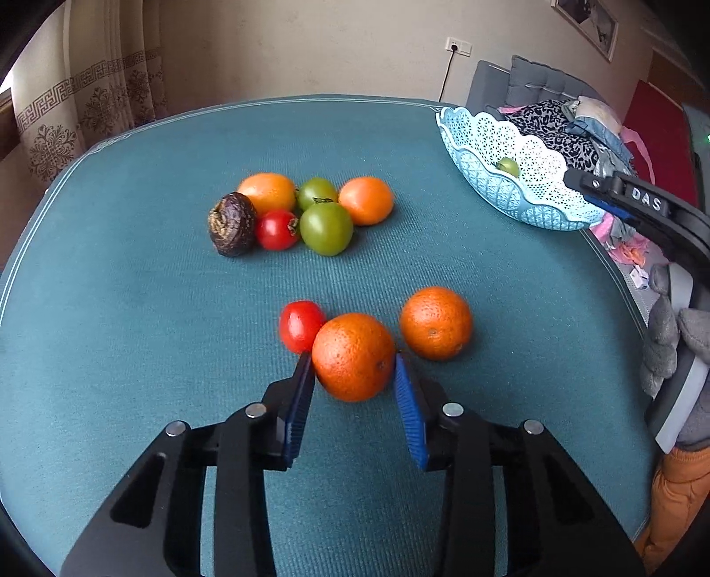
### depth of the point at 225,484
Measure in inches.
1.8 inches

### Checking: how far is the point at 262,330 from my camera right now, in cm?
14.5 centimeters

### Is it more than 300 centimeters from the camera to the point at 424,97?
nope

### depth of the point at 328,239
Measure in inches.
6.5 inches

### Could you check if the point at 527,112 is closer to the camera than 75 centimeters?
nope

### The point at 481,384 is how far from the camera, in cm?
14.0 centimeters

